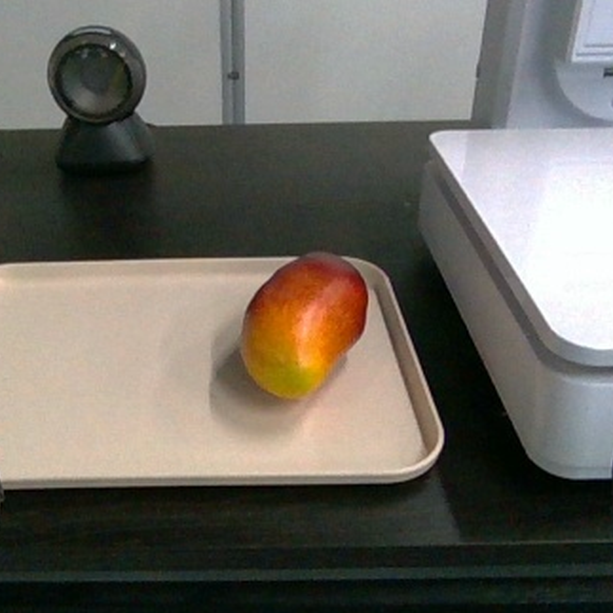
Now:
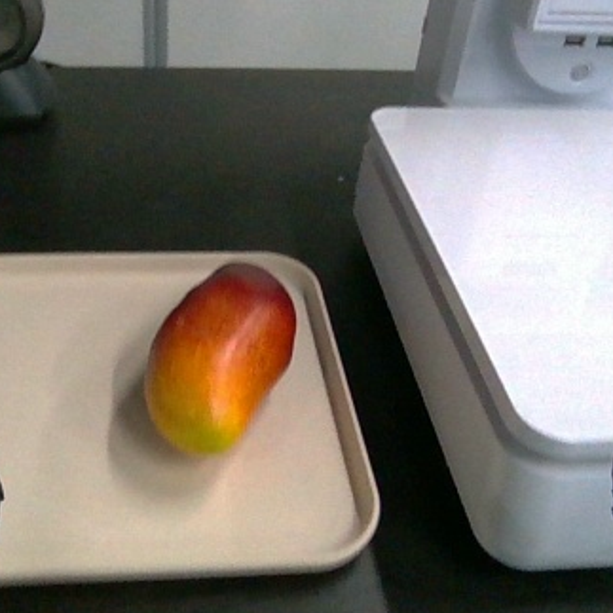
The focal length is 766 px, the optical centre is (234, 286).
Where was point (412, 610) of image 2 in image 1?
[475, 516]
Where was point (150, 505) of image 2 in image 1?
[247, 437]
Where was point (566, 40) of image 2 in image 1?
[605, 72]
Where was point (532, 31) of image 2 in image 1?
[571, 63]
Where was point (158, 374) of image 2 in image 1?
[251, 329]
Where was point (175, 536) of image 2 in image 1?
[268, 459]
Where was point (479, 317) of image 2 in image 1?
[522, 269]
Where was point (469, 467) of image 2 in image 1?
[520, 395]
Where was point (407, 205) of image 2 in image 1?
[461, 198]
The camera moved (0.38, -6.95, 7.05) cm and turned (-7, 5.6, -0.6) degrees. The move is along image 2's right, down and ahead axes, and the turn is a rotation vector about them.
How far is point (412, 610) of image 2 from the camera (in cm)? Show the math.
Same point in image 1: (475, 516)
Lens distortion: small
Without the rotation = (475, 516) rotated by (7, -5.6, 0.6) degrees = (388, 415)
Shift in y = 415 - 610 = -195 px
Pixels from centre = 415 - 286 = 129 px
Depth = (focal length * move down - pixels from centre * move ahead) / shift = (766 * (-6.95) - 129 * 7.05) / (-195) = (-5323.7 - 909.45) / (-195) = -6233.15 / (-195) = 32.0 cm
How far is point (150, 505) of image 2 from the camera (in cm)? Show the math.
Same point in image 1: (247, 437)
Lens distortion: small
Without the rotation = (247, 437) rotated by (7, -5.6, 0.6) degrees = (171, 342)
Shift in y = 342 - 505 = -163 px
Pixels from centre = 342 - 286 = 56 px
Depth = (focal length * move down - pixels from centre * move ahead) / shift = (766 * (-6.95) - 56 * 7.05) / (-163) = (-5323.7 - 394.8) / (-163) = -5718.5 / (-163) = 35.1 cm
